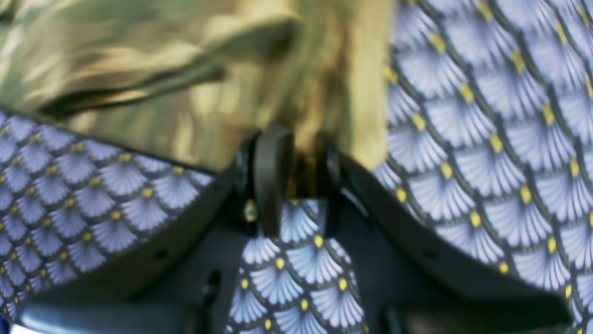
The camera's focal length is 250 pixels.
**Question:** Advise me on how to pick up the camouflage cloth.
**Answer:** Pinch an edge and lift gently.

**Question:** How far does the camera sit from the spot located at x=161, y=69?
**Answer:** Around 15.6 cm.

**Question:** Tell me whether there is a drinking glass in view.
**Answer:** No, there's no glass in view.

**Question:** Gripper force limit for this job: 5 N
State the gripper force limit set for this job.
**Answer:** The limit is 5 N.

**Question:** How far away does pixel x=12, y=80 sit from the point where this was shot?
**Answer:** Maybe 17.7 cm.

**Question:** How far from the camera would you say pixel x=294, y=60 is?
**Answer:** Maybe 13.0 cm.

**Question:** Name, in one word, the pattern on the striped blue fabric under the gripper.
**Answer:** Scallops

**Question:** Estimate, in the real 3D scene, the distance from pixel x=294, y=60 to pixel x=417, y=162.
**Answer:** Estimated: 8.5 cm.

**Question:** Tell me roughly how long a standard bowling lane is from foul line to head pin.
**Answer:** About 18 metres (60 feet).

